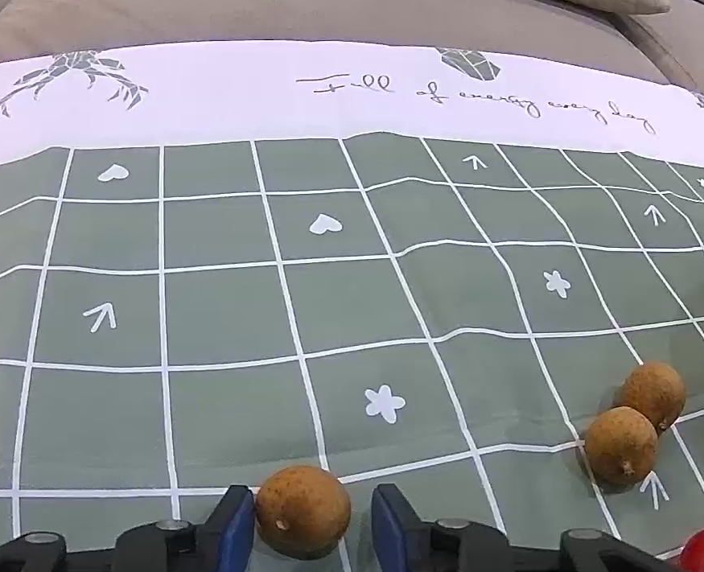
camera to the spot at pixel (287, 522) distance pls
A. 139 millimetres
B. 69 millimetres
C. 17 millimetres
D. 34 millimetres
A

Is the spot at pixel (18, 564) at a shallower depth than the spot at pixel (447, 564)?
A. Yes
B. No
A

What is the distance between the spot at pixel (48, 425) and the spot at pixel (288, 30), measured point to point?
A. 1499 millimetres
B. 3010 millimetres
C. 372 millimetres
D. 746 millimetres
C

How far away from the viewer does the spot at pixel (48, 425) sit?
A. 168 millimetres
B. 528 millimetres
C. 298 millimetres
D. 934 millimetres
A

